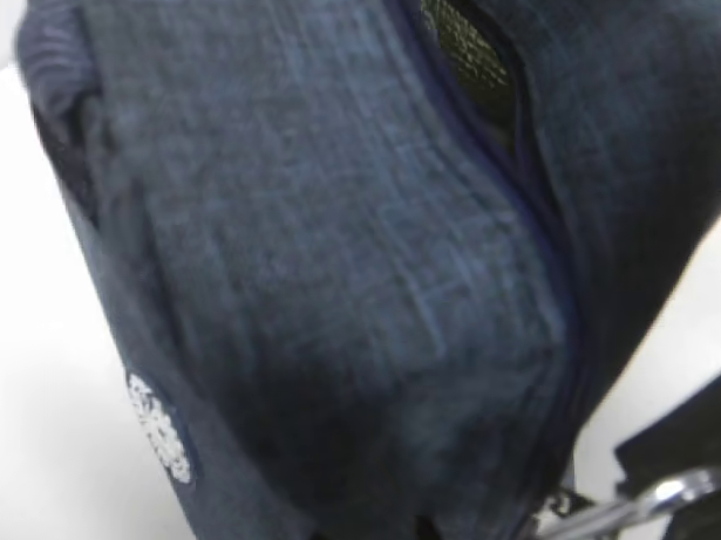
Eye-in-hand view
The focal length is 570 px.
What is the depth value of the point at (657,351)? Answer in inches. 10.7
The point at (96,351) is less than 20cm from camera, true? No.
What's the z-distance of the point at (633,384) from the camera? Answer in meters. 0.266
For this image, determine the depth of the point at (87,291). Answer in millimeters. 320
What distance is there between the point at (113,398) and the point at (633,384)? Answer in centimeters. 24.6
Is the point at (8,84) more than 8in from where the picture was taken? Yes.
